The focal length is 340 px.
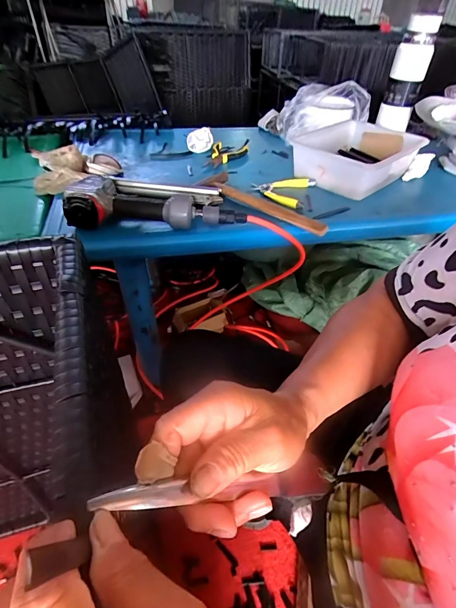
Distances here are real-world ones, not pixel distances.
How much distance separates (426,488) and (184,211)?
477 mm

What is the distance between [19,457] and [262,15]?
2295mm

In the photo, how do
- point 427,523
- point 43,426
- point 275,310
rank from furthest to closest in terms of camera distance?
point 275,310, point 43,426, point 427,523

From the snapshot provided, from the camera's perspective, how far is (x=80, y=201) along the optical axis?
1.704ft

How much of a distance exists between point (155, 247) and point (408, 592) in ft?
1.622

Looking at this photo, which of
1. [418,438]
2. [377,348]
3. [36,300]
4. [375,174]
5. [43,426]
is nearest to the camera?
[418,438]

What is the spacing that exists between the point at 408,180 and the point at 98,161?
0.679 meters

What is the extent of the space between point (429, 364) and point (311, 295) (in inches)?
33.33

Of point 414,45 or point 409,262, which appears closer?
point 409,262

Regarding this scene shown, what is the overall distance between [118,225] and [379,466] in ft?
1.600

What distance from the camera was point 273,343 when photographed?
1.061 meters

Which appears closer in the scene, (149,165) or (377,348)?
(377,348)

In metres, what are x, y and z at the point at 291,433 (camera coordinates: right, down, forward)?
(0.038, 0.077, 0.206)

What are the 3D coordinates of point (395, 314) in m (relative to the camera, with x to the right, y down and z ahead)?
(0.154, 0.010, 0.315)

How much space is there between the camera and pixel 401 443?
0.229m

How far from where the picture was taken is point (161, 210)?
0.557 m

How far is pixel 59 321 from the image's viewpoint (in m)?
0.378

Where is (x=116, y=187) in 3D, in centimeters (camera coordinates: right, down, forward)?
(-19.6, -20.5, 60.8)

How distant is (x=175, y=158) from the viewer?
80.9 cm

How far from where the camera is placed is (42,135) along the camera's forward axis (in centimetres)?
88.7

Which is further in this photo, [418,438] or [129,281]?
[129,281]

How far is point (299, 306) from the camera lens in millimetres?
1087

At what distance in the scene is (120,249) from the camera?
54.4 cm
